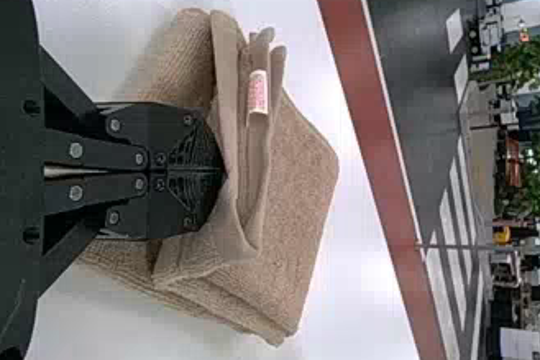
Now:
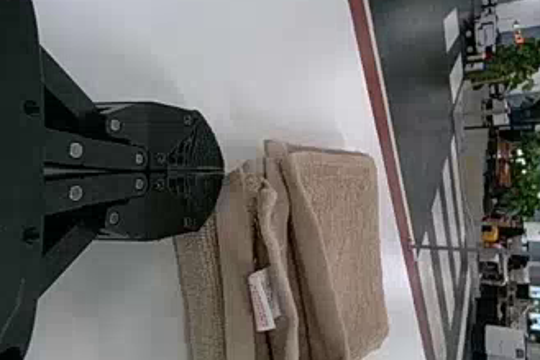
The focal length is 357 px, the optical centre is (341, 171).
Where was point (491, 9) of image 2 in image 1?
[496, 9]
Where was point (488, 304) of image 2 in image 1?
[502, 307]
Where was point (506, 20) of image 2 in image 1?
[511, 19]
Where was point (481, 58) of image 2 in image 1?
[487, 58]
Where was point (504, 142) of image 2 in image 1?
[513, 142]
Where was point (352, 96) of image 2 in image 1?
[315, 66]
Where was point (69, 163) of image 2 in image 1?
on the gripper
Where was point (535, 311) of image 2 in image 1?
out of view
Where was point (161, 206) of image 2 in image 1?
on the gripper
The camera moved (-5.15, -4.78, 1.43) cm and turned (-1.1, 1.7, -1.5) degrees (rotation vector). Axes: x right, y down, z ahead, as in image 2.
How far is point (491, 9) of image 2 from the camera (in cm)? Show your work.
Match in image 1: (496, 9)
Lens distortion: small
Without the rotation = (496, 9) rotated by (1.1, -1.7, 1.5) degrees = (489, 7)
Disparity in x = 489 - 491 = -2 px, too small to triangulate
Depth ≈ 742.8 cm
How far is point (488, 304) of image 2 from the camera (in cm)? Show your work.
Match in image 1: (502, 307)
Lens distortion: small
Without the rotation = (502, 307) rotated by (1.1, -1.7, 1.5) degrees = (485, 301)
Disparity in x = 485 - 488 = -3 px, too small to triangulate
Depth ≈ 756.5 cm
